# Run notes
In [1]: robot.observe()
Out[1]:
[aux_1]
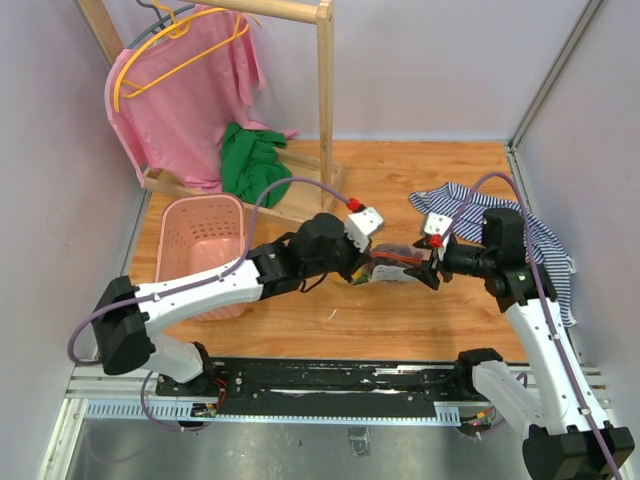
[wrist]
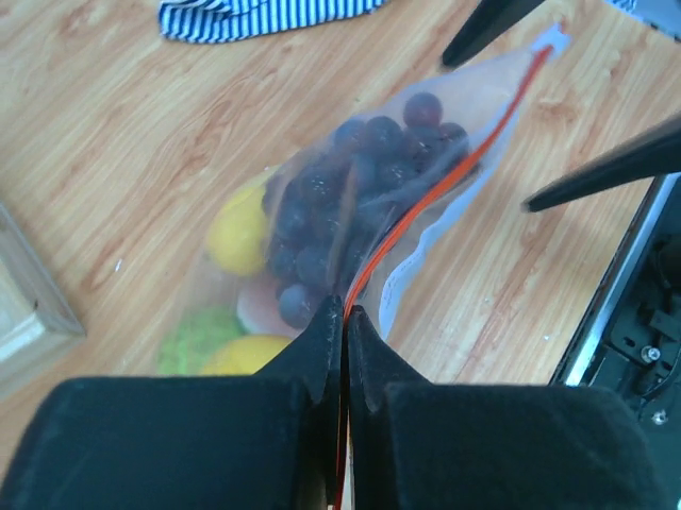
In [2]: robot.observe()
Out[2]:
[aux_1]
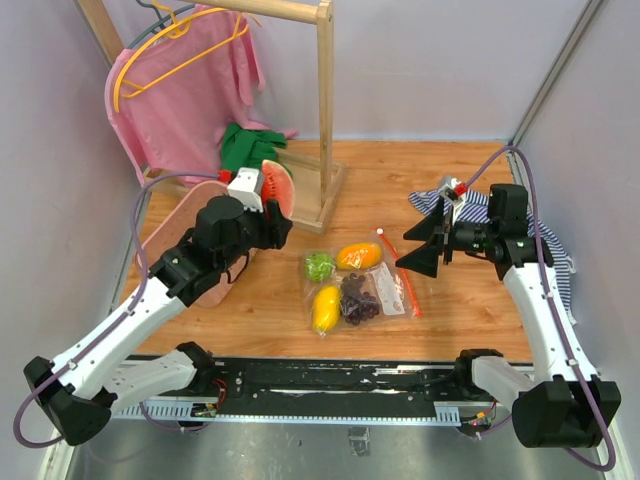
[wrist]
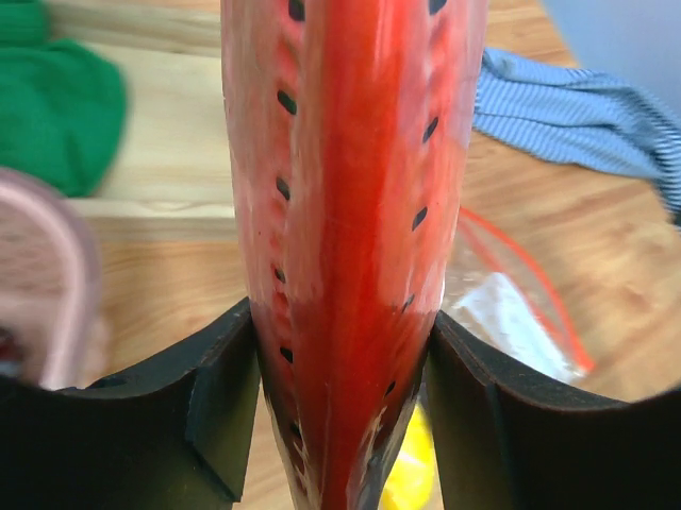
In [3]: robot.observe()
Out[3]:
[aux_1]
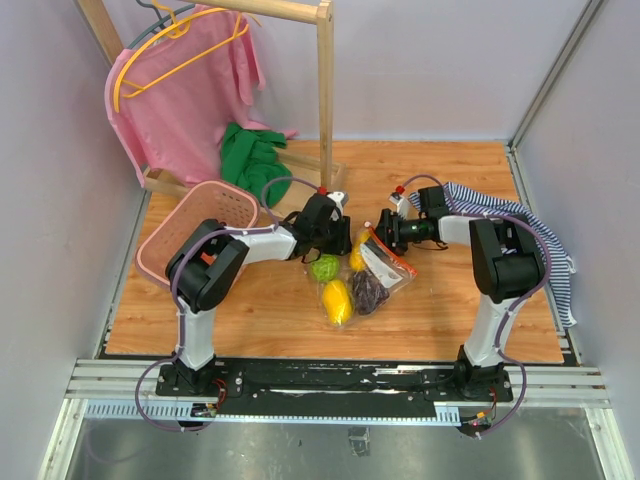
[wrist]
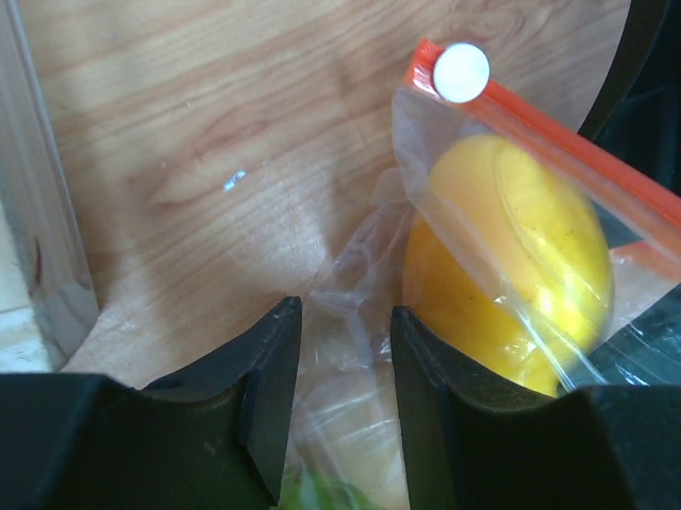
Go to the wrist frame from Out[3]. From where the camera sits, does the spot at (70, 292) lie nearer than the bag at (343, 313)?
Yes
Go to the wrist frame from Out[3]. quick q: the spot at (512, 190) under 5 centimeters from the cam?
No
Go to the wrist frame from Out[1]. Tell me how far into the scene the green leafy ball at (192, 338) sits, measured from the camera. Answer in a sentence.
The image puts the green leafy ball at (192, 338) at a depth of 33.5 centimeters.
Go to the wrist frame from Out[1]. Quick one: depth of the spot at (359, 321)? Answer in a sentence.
The spot at (359, 321) lies at roughly 12.0 centimeters from the camera.
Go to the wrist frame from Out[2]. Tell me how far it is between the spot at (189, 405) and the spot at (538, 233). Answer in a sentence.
In the real scene, the spot at (189, 405) and the spot at (538, 233) are separated by 54.2 centimeters, point to point.
